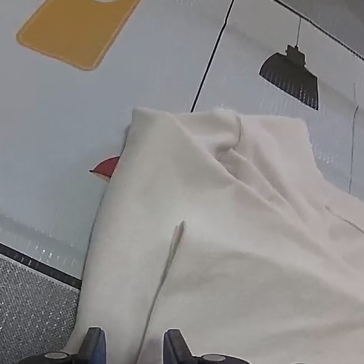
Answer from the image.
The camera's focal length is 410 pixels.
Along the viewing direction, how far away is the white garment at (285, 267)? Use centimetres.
The white garment at (285, 267) is at a depth of 20.1 cm.
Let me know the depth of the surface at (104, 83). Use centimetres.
The surface at (104, 83) is at a depth of 24.9 cm.
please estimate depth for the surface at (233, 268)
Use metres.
From where the picture was taken, the surface at (233, 268) is about 0.193 m away.
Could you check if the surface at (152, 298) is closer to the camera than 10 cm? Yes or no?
no
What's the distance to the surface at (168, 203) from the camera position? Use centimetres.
The surface at (168, 203) appears at a camera distance of 19.6 cm.
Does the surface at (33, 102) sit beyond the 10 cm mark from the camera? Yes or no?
yes
